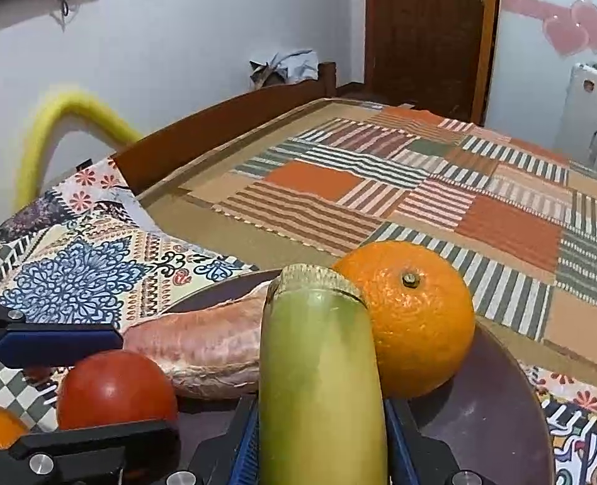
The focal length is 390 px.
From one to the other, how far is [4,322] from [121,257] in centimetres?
16.3

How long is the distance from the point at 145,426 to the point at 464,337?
116mm

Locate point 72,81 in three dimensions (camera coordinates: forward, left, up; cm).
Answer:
(106.7, 74.7, 57.2)

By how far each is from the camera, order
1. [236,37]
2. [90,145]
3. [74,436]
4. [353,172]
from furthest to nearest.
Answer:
[236,37] → [90,145] → [353,172] → [74,436]

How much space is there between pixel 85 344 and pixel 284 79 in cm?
178.8

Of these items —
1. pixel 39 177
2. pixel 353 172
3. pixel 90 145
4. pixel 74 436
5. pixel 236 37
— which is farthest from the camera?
pixel 236 37

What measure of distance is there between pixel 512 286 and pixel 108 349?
0.517m

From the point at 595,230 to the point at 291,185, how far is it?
0.615m

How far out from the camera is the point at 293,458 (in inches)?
3.31

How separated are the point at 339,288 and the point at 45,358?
0.115 meters

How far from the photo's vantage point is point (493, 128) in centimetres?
173.5

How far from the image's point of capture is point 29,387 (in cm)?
17.8

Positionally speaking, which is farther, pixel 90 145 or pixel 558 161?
pixel 90 145

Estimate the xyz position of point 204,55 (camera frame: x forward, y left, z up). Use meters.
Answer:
(1.530, 0.406, 0.829)

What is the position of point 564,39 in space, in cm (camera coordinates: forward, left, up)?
(129.3, -115.9, 100.1)

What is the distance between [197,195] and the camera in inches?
29.28

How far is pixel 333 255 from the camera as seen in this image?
0.561 meters

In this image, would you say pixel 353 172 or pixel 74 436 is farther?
pixel 353 172

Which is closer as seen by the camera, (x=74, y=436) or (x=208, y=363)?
(x=74, y=436)

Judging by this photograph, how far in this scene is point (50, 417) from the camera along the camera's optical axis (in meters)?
0.162

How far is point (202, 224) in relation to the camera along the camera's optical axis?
2.143 feet

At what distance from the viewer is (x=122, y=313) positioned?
0.226 metres

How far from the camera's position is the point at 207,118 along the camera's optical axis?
0.865 meters
